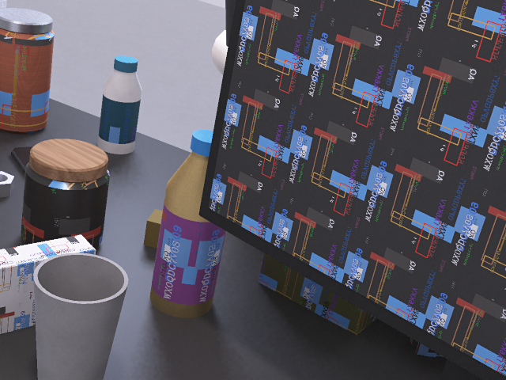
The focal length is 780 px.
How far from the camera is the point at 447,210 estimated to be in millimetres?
505

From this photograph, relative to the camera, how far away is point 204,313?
746mm

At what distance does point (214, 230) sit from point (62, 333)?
0.19 meters

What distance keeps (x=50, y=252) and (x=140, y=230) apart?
206mm

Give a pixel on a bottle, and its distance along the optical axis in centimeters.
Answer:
[187, 241], 70.0 centimeters

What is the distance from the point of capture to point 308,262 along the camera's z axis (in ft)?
1.93

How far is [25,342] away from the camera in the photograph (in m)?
0.66

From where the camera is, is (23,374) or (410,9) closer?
(410,9)

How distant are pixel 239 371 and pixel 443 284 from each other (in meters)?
0.23

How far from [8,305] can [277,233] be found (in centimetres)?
23.9

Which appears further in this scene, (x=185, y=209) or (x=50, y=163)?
(x=50, y=163)

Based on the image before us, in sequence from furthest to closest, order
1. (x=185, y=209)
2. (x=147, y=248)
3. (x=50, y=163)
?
(x=147, y=248), (x=50, y=163), (x=185, y=209)

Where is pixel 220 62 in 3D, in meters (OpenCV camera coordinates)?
(-0.039, -0.155, 0.953)

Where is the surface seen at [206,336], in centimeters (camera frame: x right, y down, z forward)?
(-4.2, 13.4, 71.5)

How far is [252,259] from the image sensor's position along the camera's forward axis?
85.7 cm

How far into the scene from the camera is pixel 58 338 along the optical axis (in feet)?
1.85

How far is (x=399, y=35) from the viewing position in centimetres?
50.0

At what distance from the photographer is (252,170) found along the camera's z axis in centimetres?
60.4
